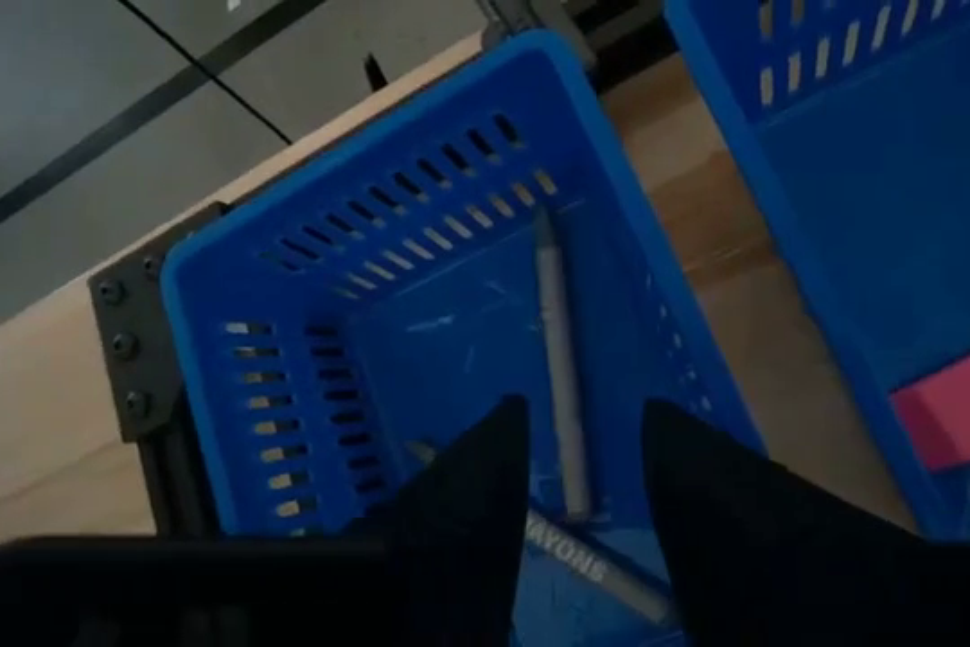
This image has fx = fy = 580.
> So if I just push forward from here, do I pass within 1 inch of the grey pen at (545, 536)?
No.
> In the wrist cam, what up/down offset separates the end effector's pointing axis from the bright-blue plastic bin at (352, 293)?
Up by 0.2 inches.
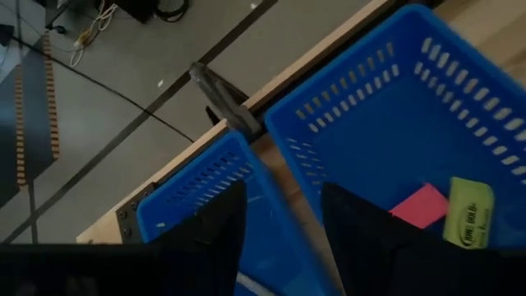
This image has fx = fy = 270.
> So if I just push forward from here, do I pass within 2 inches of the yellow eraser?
No.
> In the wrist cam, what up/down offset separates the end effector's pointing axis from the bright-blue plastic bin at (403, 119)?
Up by 0.4 inches.
